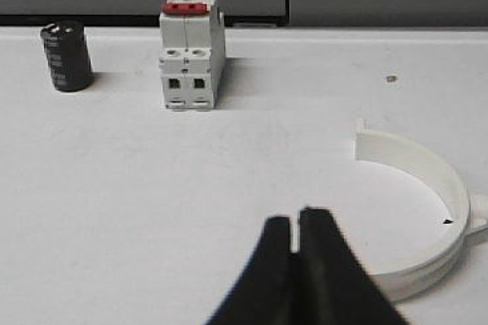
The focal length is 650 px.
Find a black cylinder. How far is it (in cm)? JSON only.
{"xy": [66, 56], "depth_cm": 47.9}
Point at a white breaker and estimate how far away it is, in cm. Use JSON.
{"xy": [192, 51], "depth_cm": 45.7}
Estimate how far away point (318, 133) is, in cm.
44.5
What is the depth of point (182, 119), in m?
0.463
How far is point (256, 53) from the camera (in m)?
0.546
